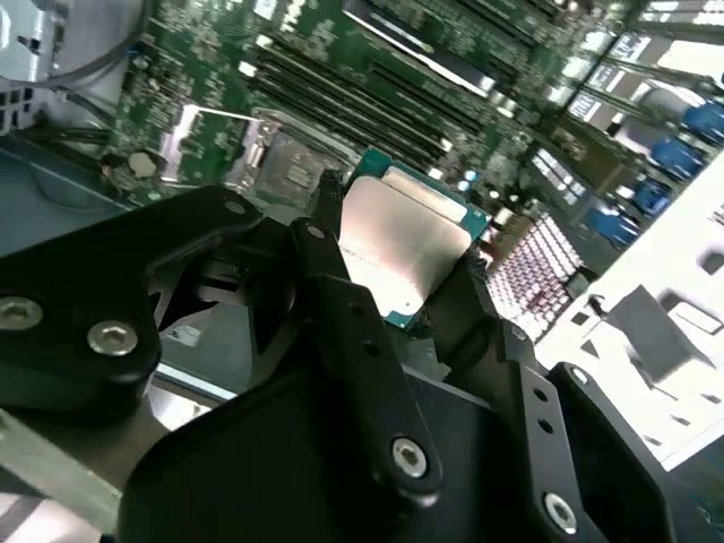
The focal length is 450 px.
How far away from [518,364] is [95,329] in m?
0.082

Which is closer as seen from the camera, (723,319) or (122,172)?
(122,172)

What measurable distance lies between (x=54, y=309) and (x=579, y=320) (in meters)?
0.222

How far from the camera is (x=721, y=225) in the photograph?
0.362 m

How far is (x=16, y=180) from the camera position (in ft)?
1.084

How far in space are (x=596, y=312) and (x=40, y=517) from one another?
43.6 centimetres

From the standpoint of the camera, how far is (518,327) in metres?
0.124

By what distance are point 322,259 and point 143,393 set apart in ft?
0.153

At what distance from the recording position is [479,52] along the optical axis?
298 millimetres

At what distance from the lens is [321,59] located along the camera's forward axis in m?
0.307

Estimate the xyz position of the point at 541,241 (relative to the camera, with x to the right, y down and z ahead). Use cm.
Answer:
(12.2, -1.9, 30.1)

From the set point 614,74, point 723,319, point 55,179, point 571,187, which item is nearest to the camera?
point 571,187

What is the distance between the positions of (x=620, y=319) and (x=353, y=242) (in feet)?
0.900

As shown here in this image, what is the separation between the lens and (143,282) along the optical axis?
75 millimetres

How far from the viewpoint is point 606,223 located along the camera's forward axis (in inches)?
8.95

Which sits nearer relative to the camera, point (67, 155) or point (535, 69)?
point (535, 69)

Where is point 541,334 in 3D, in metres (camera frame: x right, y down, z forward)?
(0.095, 0.034, 0.235)

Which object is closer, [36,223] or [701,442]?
[36,223]

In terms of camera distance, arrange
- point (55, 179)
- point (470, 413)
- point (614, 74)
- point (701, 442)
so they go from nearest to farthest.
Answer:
point (470, 413)
point (614, 74)
point (55, 179)
point (701, 442)

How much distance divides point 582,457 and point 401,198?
0.269 ft

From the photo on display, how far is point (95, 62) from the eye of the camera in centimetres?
27.4

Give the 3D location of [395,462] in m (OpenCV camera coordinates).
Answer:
(0.005, 0.026, 0.060)

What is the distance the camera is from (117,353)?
6.1 cm
